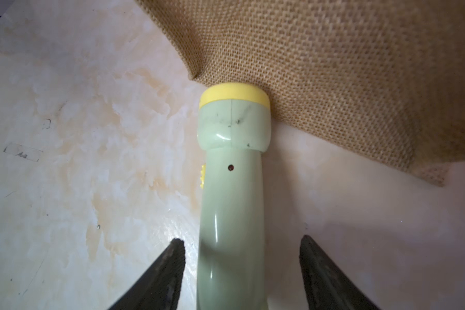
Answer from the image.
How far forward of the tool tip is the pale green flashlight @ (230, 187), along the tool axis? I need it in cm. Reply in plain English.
1.0 centimeters or so.
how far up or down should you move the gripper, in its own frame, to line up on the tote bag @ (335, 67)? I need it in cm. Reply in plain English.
The gripper's vertical error to the tote bag @ (335, 67), expressed in its own frame, is 8.3 centimeters up.
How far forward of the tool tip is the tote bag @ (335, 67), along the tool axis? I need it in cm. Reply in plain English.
2.9 centimeters or so.
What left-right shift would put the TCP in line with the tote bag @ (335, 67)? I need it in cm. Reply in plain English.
Roughly 4.4 centimeters right for the tote bag @ (335, 67).
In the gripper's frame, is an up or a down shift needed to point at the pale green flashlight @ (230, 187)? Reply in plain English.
In the tool frame, pointing straight at the pale green flashlight @ (230, 187) requires the gripper to move up.
